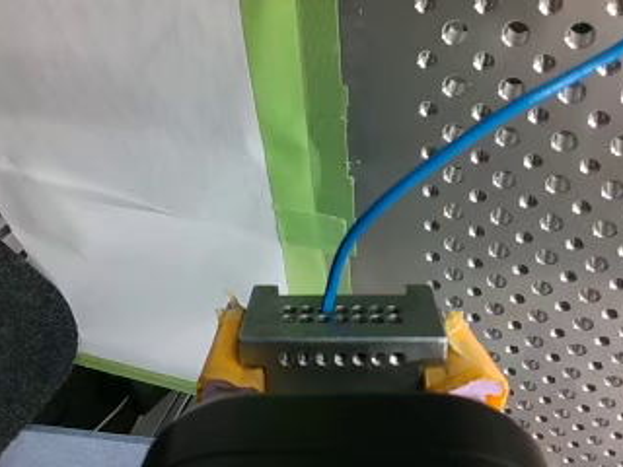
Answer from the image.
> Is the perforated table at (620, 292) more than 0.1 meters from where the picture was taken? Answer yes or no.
Yes
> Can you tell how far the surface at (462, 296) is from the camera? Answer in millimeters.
293 millimeters
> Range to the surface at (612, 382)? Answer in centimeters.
29.8 centimeters
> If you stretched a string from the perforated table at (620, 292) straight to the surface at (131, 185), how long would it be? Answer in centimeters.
26.6 centimeters
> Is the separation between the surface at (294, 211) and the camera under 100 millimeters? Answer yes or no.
No
